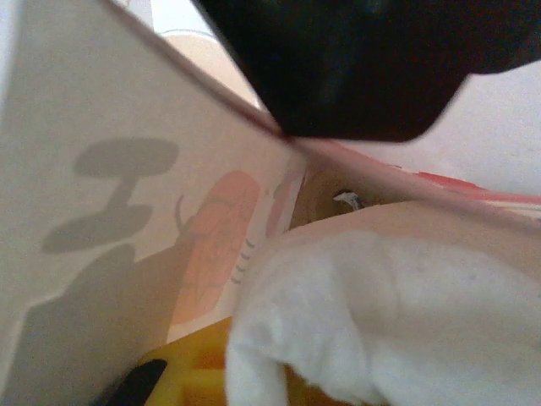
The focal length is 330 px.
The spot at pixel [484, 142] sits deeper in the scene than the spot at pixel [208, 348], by 18 cm.
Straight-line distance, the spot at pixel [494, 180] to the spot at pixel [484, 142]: 3 cm.
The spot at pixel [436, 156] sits 26 cm from the camera.
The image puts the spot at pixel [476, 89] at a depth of 25 cm.
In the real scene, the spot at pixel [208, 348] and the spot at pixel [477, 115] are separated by 27 cm, point to point.
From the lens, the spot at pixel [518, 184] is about 25 cm away.
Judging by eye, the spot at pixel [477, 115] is 25 cm from the camera.
